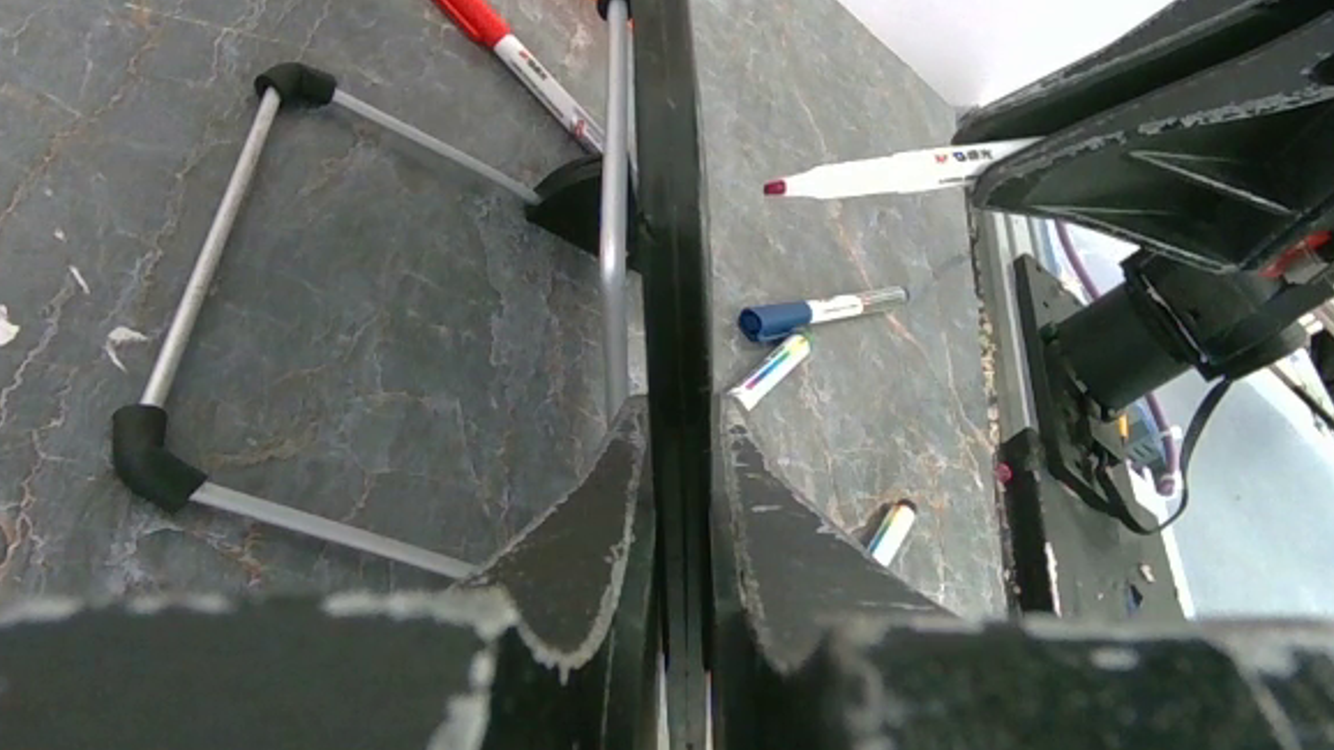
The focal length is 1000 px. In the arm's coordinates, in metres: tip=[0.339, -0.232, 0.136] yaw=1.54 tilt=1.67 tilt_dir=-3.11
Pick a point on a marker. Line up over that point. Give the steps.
Marker: pixel (926, 169)
Where the gripper would land: (346, 713)
Offset right in the picture ≈ 0.065 m
Offset up in the picture ≈ 0.102 m
Picture right, in the arm's axes = (cos(yaw), sin(yaw)) = (cos(1.54), sin(1.54)) = (0.031, 1.000)
Picture up, in the arm's axes = (-sin(yaw), cos(yaw)) = (-1.000, 0.031)
Move = offset right × picture right + offset up × picture up = 0.065 × (0.031, 1.000) + 0.102 × (-1.000, 0.031) = (-0.100, 0.068) m
Goal = tip + move = (0.339, -0.232) + (-0.100, 0.068) = (0.239, -0.164) m
Distance to move = √((-0.100)² + 0.068²) = 0.121 m
Lined up before the move (within 0.02 m)? 0.121 ≥ 0.02, so no
